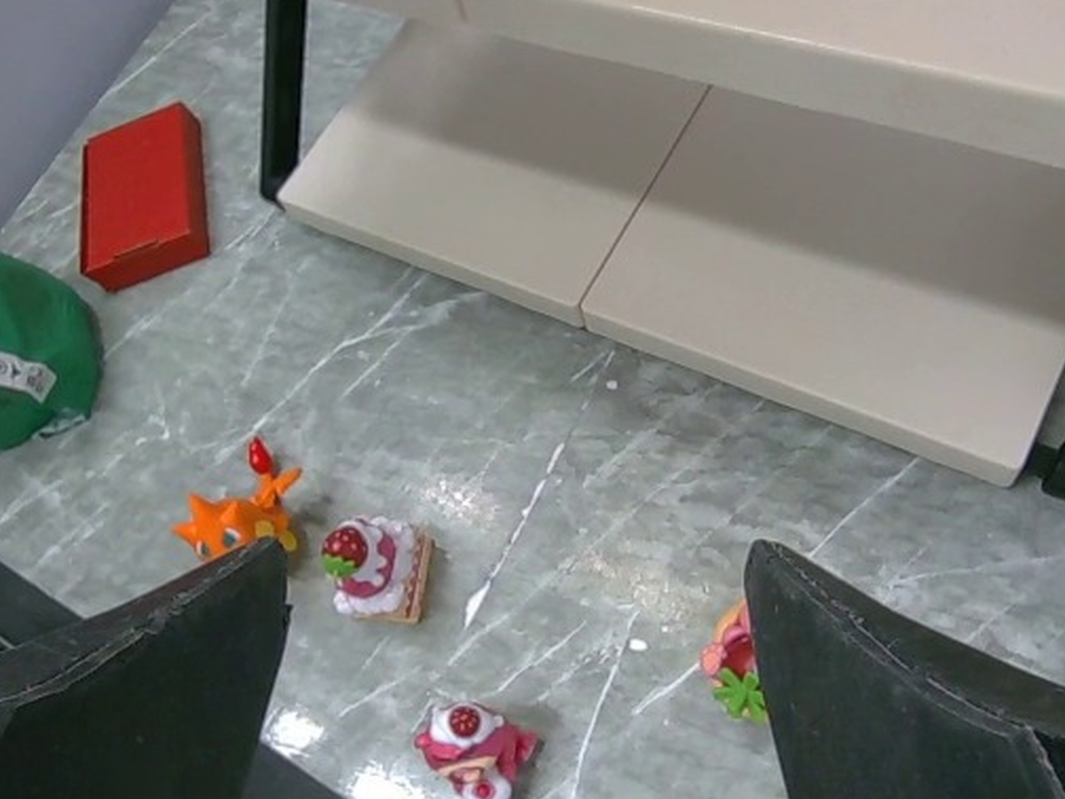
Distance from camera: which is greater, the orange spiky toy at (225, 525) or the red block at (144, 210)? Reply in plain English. Comparing the red block at (144, 210) and the orange spiky toy at (225, 525), the more distant object is the red block.
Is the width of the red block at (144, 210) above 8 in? Nope
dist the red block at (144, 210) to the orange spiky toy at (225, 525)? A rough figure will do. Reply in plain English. As the crow flies, the red block at (144, 210) to the orange spiky toy at (225, 525) is 0.28 m.
